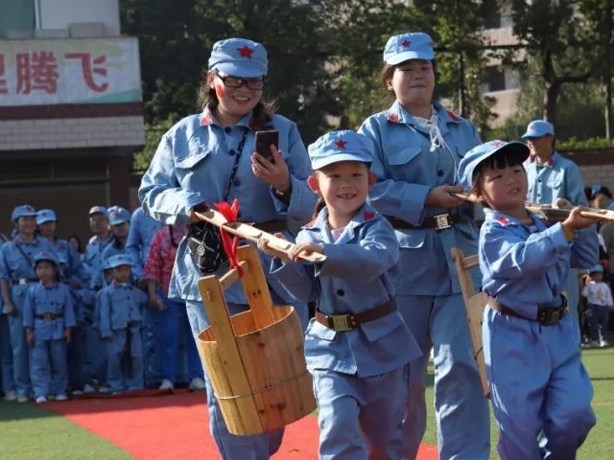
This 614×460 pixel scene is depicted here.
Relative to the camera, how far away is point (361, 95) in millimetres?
33717

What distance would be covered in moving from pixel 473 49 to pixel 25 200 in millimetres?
8757

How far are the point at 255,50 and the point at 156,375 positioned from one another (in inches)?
363

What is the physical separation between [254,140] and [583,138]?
36105 millimetres

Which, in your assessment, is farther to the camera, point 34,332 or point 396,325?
point 34,332

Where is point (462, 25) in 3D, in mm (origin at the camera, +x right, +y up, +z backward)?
(2935, 3858, -29370)

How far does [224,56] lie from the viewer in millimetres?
7017

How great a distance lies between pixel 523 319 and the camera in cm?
629

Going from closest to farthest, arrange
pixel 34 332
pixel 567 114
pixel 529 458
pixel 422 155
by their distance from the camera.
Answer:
pixel 529 458, pixel 422 155, pixel 34 332, pixel 567 114

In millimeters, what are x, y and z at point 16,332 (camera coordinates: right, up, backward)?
(-2908, -1024, -15842)

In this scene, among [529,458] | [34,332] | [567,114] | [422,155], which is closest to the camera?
[529,458]

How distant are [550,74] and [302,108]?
5180mm

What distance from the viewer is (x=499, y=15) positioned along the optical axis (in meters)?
29.3

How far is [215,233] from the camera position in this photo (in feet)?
22.5

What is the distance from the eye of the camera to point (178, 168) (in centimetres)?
716

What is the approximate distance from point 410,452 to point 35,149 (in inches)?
778

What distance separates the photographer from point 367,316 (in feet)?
20.9

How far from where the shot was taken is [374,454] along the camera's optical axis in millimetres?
6511

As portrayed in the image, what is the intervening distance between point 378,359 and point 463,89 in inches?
986

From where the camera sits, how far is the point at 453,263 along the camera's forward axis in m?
7.23

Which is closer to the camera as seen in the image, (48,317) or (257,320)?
(257,320)

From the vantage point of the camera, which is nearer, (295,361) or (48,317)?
(295,361)

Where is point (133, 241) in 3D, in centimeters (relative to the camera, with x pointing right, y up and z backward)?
(-173, -11, -1574)
